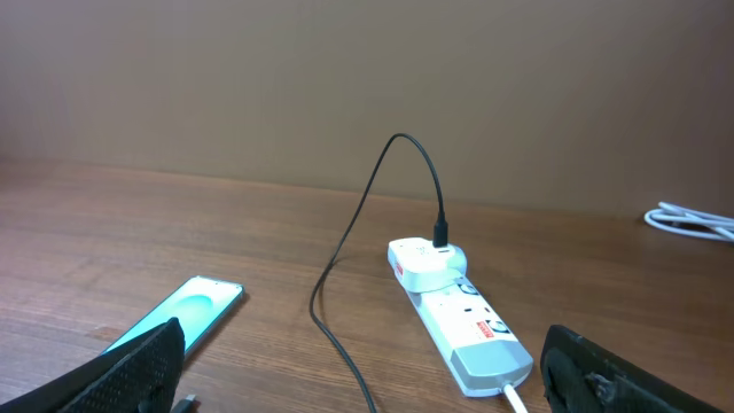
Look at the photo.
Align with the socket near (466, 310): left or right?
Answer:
right
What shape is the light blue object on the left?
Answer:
A flat rectangle with rounded corners
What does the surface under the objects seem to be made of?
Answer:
It seems to be made of brown wood or a wood-look material.
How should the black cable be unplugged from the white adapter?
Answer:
Grip the plug and pull it straight out, not by the cord.
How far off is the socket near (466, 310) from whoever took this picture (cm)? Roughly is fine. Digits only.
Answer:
34
